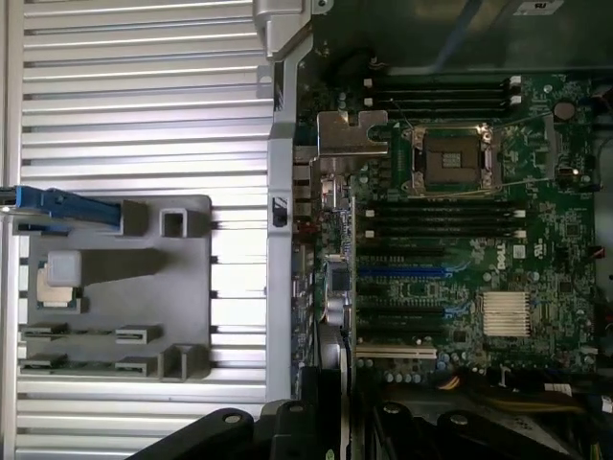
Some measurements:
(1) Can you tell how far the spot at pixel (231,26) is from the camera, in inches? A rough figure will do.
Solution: 17 inches
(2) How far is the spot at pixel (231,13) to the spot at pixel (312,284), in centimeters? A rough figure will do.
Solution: 33 centimeters
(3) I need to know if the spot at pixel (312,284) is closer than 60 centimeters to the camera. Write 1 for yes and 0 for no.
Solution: 1
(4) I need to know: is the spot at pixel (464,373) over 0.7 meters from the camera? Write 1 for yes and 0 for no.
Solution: 0
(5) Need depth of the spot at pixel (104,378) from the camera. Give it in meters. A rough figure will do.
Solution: 0.43 meters
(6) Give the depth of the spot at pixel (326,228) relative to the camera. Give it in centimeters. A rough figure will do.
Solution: 40 centimeters
